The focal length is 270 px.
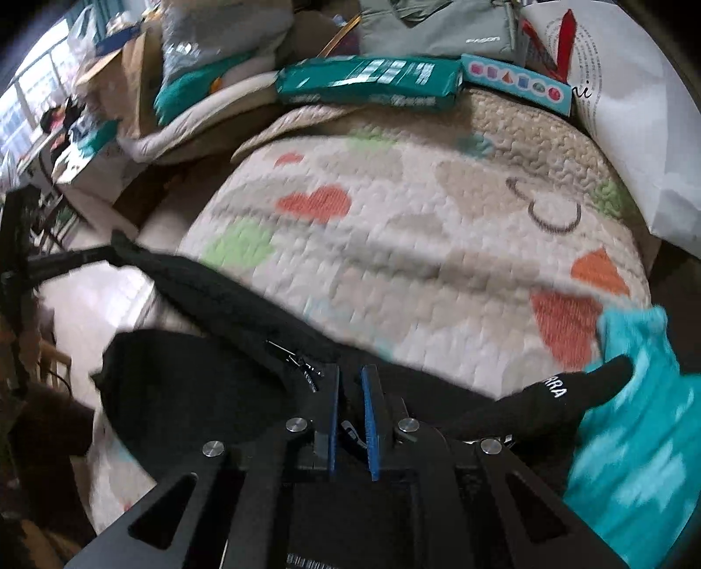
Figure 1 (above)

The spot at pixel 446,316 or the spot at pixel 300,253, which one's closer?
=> the spot at pixel 446,316
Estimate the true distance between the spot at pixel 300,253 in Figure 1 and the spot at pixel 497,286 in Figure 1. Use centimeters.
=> 20.6 centimetres
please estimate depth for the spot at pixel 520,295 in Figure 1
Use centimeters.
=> 22.1 centimetres
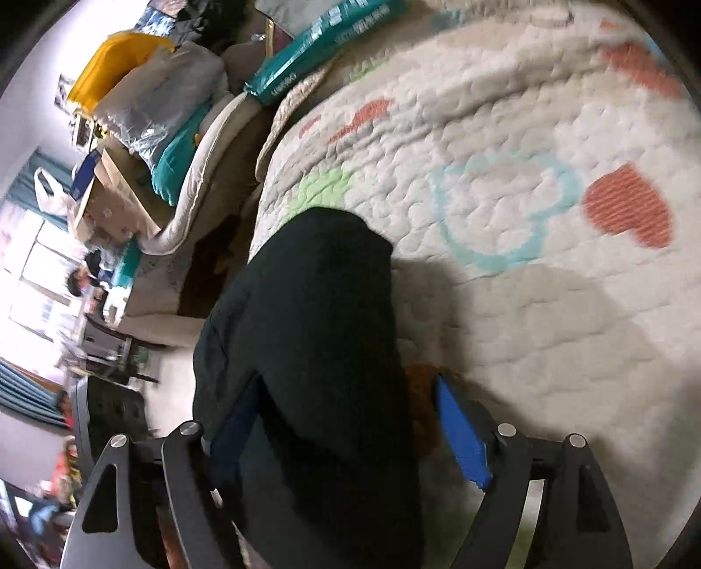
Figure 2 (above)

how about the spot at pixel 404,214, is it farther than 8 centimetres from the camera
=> yes
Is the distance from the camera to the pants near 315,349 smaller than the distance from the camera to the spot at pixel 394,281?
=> yes
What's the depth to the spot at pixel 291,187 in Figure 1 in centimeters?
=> 33.5 centimetres
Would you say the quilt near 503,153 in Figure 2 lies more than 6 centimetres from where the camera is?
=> yes
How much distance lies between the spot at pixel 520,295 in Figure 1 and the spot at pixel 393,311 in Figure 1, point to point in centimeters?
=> 12.8 centimetres
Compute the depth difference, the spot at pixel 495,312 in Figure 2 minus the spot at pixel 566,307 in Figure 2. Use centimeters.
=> 2.5 centimetres
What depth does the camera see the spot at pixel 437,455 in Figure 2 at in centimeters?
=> 11.4 centimetres
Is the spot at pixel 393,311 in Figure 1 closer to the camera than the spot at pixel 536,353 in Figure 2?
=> no
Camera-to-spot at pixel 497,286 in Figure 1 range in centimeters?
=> 22.8 centimetres
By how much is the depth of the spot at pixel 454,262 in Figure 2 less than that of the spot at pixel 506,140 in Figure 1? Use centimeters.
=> 16.2 centimetres
